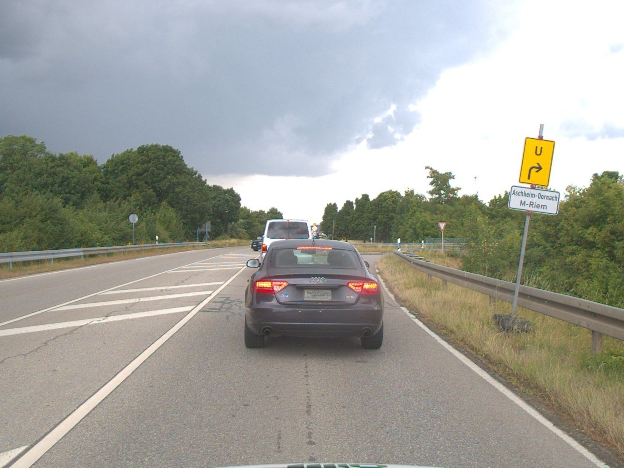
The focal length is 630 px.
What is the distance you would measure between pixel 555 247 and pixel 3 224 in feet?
91.2

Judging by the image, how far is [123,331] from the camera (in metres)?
9.55

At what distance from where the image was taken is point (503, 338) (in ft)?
26.4

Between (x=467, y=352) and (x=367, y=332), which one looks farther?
(x=467, y=352)

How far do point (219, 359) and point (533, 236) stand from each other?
96.9 feet

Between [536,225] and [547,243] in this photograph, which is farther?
[536,225]

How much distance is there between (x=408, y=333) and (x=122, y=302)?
6708mm

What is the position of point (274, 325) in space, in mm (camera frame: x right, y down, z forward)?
(-442, 1027, 7408)

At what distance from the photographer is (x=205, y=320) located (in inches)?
427

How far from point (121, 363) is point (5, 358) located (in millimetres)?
1513

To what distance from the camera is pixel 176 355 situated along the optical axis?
7785mm

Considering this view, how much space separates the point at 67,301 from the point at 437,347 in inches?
340

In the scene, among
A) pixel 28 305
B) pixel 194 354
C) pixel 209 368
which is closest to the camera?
pixel 209 368

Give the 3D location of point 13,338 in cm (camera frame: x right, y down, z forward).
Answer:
(-418, 140, 875)

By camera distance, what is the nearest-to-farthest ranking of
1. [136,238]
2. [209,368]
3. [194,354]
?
[209,368], [194,354], [136,238]

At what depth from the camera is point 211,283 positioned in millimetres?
18674

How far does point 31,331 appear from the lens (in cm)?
944

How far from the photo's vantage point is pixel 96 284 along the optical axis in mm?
18222

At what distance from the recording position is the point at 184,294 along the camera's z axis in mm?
15326

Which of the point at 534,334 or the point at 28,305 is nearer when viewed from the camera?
the point at 534,334

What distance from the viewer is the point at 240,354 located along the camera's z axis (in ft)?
25.7

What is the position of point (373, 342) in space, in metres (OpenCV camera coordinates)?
(0.78, 1.32, 8.07)

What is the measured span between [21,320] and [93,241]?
26.2m
